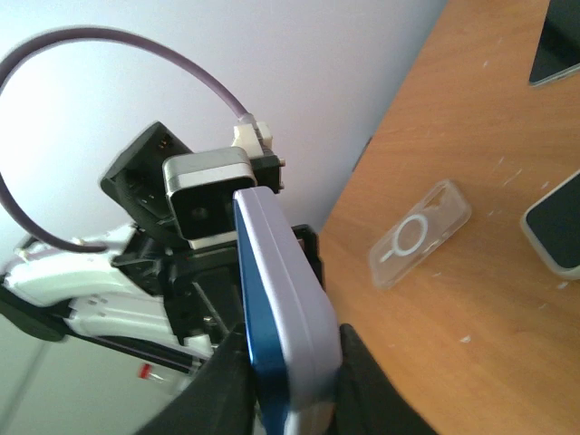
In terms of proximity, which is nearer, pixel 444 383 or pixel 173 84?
pixel 444 383

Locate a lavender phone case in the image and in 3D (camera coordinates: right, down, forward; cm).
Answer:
(294,290), at (0.1, 1.7, 8.0)

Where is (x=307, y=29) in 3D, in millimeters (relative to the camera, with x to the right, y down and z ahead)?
(36, -372, 703)

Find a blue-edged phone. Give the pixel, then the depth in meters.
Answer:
(262, 308), 0.080 meters

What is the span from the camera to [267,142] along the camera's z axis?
21.1 centimetres

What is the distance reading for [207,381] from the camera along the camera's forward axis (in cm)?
6.2

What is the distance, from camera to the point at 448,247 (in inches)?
15.18

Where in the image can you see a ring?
(420, 233)

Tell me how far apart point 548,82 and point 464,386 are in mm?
315

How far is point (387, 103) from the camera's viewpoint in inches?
30.32

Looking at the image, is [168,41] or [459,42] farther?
[168,41]

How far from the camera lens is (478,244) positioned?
1.150 ft

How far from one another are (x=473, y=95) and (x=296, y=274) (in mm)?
487

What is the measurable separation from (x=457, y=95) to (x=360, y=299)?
32.1 centimetres

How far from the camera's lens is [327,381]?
0.234 feet

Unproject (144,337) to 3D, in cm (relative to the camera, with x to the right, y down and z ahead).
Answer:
(-18.8, 15.8, 45.7)

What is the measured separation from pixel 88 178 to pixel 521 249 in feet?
2.30

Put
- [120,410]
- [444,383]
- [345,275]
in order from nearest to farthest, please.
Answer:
[444,383] → [345,275] → [120,410]

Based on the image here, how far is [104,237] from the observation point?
0.36 metres

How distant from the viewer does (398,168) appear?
559 millimetres
